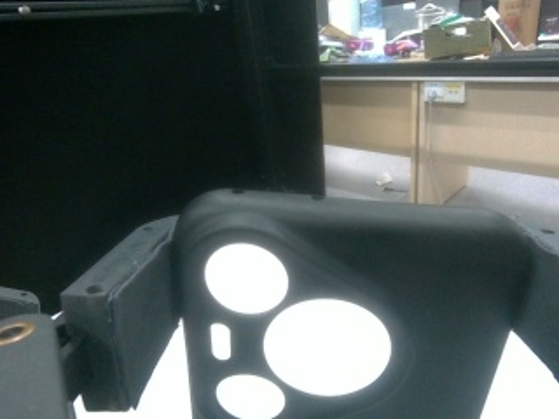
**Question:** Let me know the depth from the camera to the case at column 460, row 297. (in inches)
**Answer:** 3.2 in

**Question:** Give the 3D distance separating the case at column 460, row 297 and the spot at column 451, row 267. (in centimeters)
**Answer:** 0.8 cm

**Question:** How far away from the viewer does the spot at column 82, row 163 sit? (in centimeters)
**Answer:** 115.1 cm

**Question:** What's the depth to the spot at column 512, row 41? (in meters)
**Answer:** 1.486 m

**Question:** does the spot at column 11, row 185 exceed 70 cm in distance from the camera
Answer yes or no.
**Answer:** yes

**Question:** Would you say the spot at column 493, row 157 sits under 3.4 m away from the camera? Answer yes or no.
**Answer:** yes

